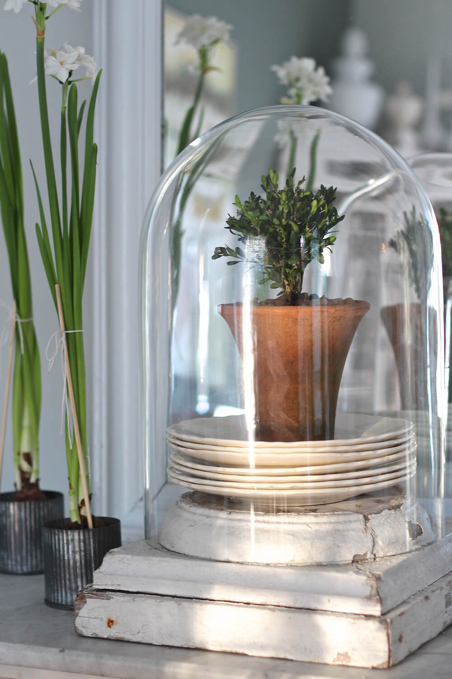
<question>What does the terracotta pot located at (295, 365) measure across?</question>
<answer>Around 112 mm, I'd say.</answer>
<question>What does the white ceramic plate located at (284, 456) measure lengthwise?</question>
<answer>I'd guess 195 mm.</answer>
<question>What's the glass dome located at (290, 347)'s width?</question>
<answer>Roughly 266 mm.</answer>
<question>What length does the glass dome located at (290, 347) have?</question>
<answer>That's around 405 mm.</answer>
